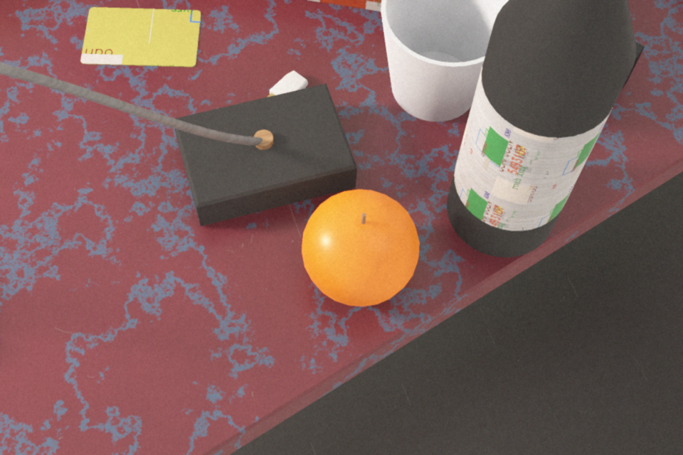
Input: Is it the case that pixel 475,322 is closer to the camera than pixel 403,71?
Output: no
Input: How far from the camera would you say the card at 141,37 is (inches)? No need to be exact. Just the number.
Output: 29
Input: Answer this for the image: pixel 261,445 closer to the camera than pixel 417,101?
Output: no
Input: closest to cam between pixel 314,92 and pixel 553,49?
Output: pixel 553,49
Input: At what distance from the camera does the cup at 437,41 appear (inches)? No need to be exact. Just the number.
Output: 28
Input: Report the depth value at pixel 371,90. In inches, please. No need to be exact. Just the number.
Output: 28
